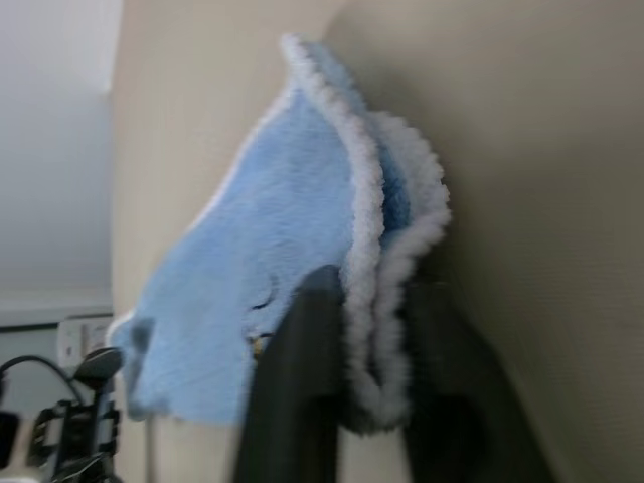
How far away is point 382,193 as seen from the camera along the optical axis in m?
0.08

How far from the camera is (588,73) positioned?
2.68 inches

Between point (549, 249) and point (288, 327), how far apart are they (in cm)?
5.0

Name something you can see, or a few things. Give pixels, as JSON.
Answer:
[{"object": "towel", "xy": [262, 232]}]

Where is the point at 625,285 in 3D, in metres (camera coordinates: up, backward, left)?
(-0.007, -0.064, -0.050)

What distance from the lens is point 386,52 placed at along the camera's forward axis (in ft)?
0.34

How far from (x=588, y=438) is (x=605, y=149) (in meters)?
0.05

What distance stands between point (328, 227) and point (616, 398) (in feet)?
0.23

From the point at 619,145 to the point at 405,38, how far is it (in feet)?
0.19

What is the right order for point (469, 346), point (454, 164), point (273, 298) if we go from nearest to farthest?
point (469, 346) < point (454, 164) < point (273, 298)

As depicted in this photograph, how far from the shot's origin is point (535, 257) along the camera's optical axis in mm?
75

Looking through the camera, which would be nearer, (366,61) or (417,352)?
(417,352)

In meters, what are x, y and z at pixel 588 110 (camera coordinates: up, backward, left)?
(0.023, -0.068, -0.047)

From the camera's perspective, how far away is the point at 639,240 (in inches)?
2.45

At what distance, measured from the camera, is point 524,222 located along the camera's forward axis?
0.249 ft

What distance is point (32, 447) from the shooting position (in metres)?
0.31

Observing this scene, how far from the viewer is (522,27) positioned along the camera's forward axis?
76 millimetres
